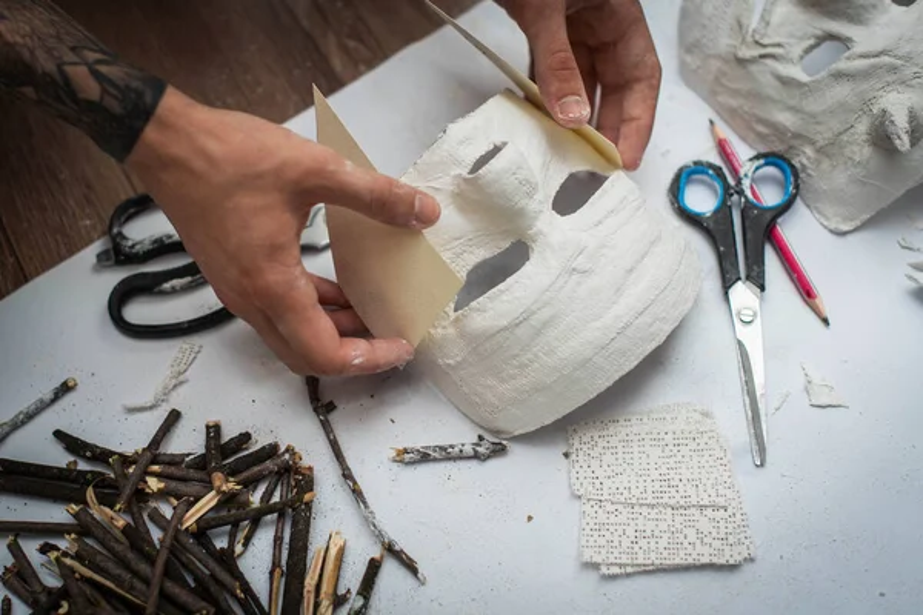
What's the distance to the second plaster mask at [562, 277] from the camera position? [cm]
78.8
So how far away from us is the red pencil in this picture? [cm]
89.4
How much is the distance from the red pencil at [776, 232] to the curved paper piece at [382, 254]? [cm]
27.7
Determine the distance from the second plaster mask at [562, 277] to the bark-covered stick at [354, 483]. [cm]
19.1
